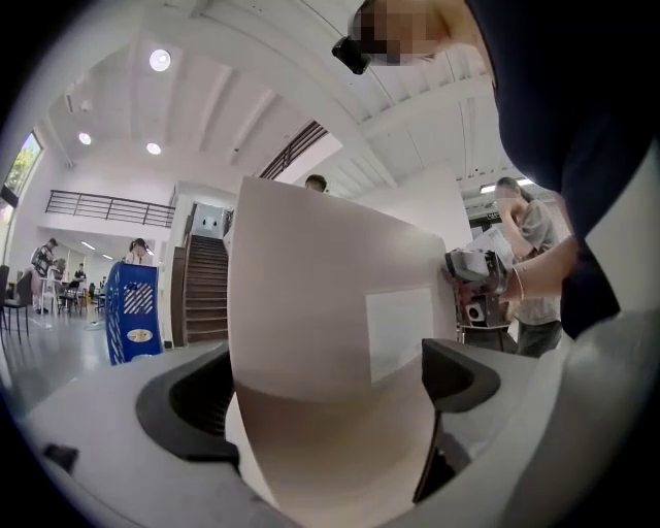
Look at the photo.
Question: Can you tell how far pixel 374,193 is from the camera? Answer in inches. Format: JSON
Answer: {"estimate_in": 108.3}

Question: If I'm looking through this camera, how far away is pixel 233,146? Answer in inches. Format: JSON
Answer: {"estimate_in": 188.2}

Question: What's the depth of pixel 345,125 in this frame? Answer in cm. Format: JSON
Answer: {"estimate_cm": 129.9}

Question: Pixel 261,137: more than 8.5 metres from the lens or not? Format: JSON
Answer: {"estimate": false}

